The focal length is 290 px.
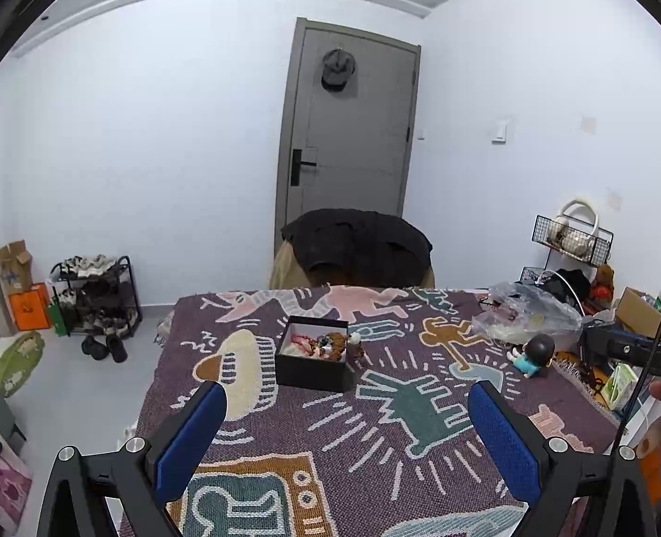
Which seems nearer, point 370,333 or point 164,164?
point 370,333

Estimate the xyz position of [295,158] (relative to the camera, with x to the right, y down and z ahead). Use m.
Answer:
(-0.223, -0.693, 1.724)

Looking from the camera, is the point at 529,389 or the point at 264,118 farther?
the point at 264,118

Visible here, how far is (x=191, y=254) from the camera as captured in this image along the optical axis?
1.763m

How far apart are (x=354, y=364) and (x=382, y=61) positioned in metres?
1.972

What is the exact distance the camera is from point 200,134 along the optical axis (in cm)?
151.2

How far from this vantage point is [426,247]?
96.5 cm

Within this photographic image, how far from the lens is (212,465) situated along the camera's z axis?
0.260 meters

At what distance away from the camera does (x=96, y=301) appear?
143.0cm

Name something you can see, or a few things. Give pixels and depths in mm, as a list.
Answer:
- small trinket (356, 344): 441 mm
- black open box (312, 363): 394 mm

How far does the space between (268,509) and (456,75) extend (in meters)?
1.934

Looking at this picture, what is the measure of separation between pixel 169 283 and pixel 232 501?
73.30 inches

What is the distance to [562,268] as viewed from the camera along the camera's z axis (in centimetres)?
76.1

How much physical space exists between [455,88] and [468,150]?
1.419ft

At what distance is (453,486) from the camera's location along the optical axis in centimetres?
24.9

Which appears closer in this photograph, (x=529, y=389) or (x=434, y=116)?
(x=529, y=389)

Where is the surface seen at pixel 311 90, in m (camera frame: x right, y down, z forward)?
(-0.129, -1.127, 1.577)

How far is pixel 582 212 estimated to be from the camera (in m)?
0.714
